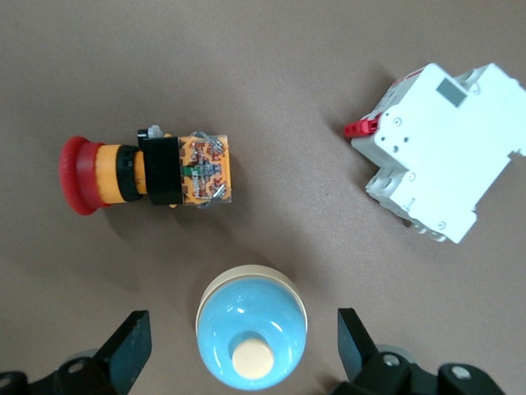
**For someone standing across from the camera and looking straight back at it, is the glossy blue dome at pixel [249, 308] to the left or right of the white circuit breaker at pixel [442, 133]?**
right

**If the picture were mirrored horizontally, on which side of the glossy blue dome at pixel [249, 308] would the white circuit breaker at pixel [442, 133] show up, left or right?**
left

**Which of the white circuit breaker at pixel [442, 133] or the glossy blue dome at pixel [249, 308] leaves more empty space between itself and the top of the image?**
the glossy blue dome

